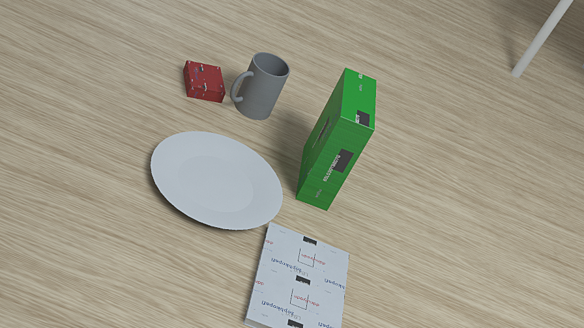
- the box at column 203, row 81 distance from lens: 1.5m.
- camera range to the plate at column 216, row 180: 1.4m.
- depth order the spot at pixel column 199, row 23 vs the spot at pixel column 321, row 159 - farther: The spot at pixel column 199, row 23.
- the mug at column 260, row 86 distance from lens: 1.5m.
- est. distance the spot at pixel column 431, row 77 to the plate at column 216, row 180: 0.8m.
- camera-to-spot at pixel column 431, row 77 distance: 2.0m.
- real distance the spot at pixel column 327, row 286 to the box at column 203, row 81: 0.5m.
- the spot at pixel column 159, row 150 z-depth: 1.4m.
